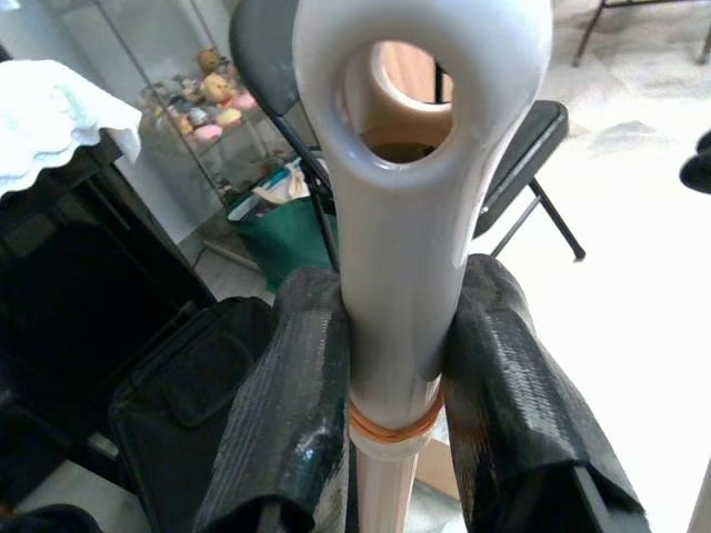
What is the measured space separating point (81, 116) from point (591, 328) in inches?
39.78

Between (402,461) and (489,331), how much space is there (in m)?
0.060

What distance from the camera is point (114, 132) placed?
2.262 feet

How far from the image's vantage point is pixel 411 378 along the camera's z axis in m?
0.088

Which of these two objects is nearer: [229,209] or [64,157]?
[64,157]

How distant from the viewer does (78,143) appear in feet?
2.227

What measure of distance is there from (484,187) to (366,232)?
0.018 m

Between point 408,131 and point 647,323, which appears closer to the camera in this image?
point 408,131

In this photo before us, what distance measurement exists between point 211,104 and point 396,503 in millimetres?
1285

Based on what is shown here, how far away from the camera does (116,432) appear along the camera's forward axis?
851 mm

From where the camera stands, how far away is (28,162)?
639mm

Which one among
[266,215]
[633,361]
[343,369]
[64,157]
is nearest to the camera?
[343,369]

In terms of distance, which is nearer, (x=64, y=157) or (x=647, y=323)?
(x=64, y=157)

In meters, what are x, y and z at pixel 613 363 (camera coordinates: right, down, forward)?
(0.502, 0.203, 0.884)

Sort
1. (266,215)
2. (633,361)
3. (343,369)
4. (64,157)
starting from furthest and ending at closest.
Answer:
(266,215)
(633,361)
(64,157)
(343,369)

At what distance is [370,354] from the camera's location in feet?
0.279

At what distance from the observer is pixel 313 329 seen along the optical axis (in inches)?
2.80

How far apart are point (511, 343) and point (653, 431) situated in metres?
0.917

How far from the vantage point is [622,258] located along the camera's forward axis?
104.0 centimetres

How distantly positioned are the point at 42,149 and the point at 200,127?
1.853 ft

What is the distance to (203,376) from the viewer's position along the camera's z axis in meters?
0.873

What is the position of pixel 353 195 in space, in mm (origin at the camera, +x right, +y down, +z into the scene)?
(-1, -9, 64)

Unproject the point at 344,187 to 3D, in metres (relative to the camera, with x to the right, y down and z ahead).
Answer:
(-0.002, -0.010, 0.064)
